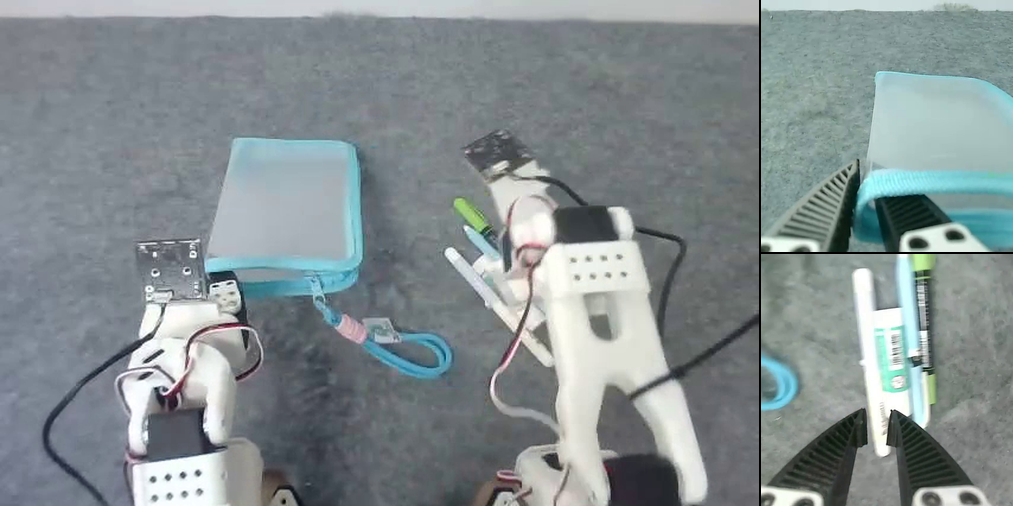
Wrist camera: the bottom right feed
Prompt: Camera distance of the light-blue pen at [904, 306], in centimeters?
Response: 17.1 centimeters

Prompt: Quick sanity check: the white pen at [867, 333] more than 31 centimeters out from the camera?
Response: No

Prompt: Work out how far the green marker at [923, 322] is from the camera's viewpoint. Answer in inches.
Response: 7.0 inches

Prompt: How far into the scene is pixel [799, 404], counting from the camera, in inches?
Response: 7.6 inches

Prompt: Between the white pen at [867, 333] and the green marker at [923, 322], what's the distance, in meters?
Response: 0.043 meters

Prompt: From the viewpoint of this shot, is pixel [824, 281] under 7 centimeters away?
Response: No

